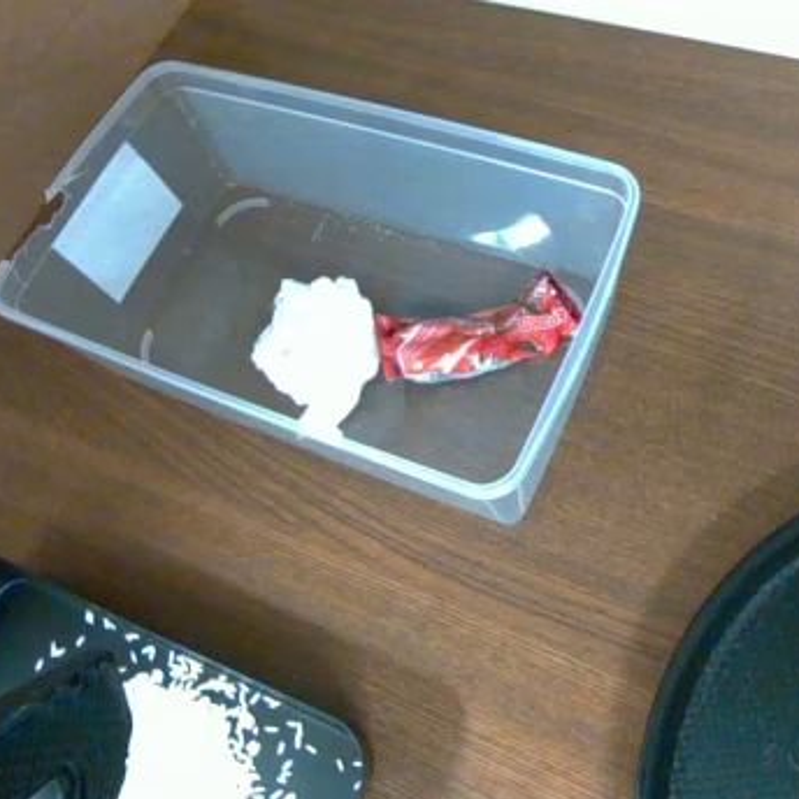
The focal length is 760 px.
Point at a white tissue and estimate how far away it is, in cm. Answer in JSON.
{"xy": [314, 356], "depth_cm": 44.4}
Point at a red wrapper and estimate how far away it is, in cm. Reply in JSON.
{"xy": [437, 349], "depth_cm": 43.5}
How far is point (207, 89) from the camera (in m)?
0.459
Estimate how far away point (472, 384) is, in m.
0.449
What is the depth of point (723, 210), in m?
0.480
